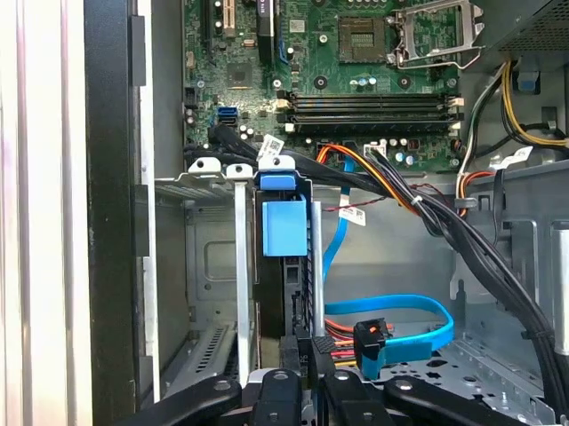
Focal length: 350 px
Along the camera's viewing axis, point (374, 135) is 0.31 m out.
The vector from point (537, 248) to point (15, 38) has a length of 0.46 m.
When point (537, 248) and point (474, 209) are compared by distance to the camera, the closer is point (537, 248).
